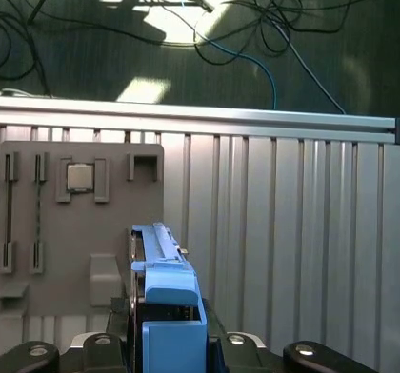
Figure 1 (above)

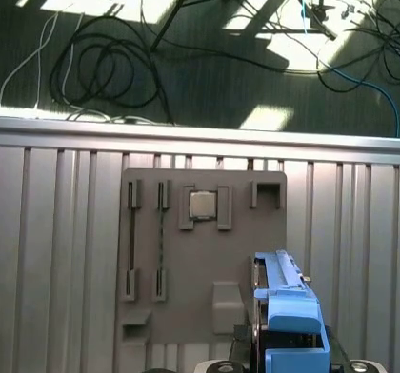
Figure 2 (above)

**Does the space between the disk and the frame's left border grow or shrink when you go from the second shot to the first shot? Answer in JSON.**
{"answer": "shrink"}

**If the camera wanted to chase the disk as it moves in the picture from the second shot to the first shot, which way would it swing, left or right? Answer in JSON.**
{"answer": "left"}

